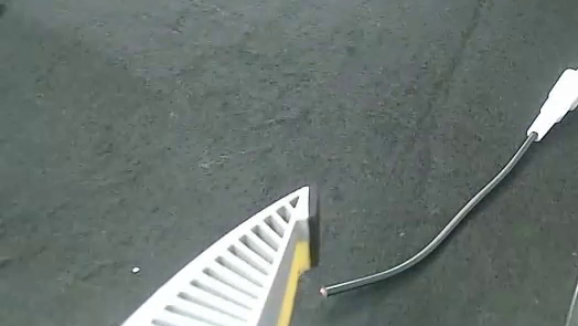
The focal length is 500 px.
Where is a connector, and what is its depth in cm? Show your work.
Pixel: (575, 83)
Edge pixels: (551, 92), (573, 108)
Span in pixels = √((573 - 551)² + (108 - 92)²) = 27 px
True span ≈ 1.3 cm
Distance = focal length × true span / span in pixels = 500 × 1.3 / 27 = 24.1 cm
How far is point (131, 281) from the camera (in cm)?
18.6
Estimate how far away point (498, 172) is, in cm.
23.0
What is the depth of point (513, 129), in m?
0.247
